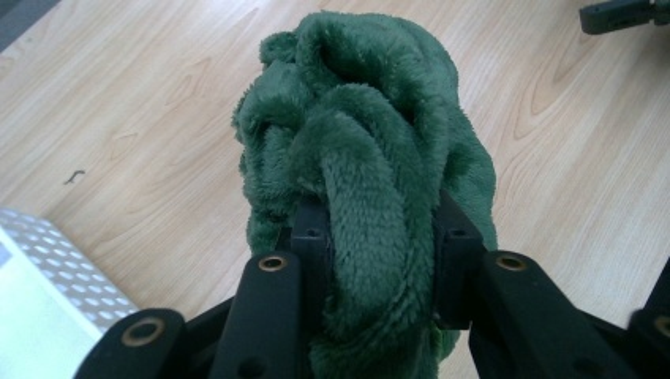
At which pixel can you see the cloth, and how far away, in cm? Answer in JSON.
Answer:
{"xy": [372, 174], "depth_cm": 7.5}

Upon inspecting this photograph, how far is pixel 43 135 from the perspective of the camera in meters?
0.317

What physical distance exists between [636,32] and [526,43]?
9.3 cm

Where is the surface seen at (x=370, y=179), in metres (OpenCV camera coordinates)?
(0.008, -0.002, 0.075)

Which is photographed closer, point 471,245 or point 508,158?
point 471,245

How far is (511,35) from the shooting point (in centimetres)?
31.0

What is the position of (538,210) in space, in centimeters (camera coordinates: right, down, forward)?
(15.7, 1.6, 26.5)

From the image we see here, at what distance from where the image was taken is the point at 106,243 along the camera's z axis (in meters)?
0.282

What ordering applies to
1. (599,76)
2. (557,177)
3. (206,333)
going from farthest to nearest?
(599,76)
(557,177)
(206,333)

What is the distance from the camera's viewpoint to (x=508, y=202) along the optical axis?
26.8cm

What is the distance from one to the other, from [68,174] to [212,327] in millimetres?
320

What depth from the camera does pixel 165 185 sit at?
0.293 metres

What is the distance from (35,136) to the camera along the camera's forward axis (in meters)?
0.317

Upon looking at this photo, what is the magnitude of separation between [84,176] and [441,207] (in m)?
0.330

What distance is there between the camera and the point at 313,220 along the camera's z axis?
80 millimetres

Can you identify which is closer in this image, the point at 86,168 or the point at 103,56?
the point at 86,168

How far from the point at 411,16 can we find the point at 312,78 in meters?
0.284

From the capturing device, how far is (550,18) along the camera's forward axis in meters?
0.313
